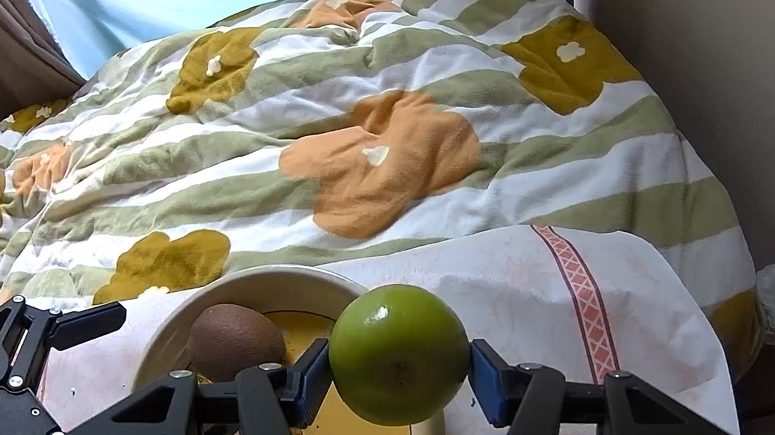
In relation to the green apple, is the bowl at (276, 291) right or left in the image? Left
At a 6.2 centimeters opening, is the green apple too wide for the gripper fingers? No
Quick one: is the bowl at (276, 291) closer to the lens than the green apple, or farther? Farther
